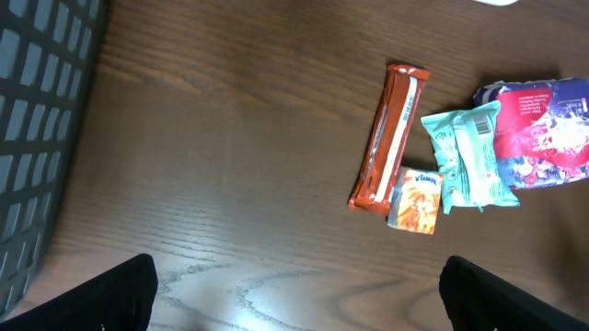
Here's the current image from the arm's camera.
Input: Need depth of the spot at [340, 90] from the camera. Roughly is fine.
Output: Maybe 35 cm.
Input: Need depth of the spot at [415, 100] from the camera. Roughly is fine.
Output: Maybe 35 cm.
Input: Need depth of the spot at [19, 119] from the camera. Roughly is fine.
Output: Maybe 20 cm.
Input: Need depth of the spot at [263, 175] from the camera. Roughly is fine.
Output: Maybe 34 cm.
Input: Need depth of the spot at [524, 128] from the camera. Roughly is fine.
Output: Maybe 33 cm.
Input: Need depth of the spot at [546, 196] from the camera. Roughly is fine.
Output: Maybe 42 cm.
